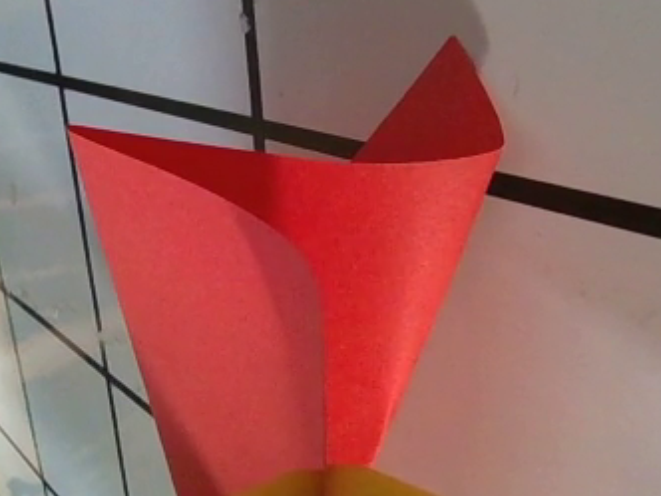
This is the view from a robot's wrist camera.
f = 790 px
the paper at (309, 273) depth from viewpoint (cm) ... 11.2
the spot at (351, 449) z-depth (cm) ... 12.0
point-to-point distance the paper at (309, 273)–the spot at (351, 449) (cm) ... 2.9
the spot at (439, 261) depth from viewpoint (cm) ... 11.6
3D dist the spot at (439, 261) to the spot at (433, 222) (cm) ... 0.7
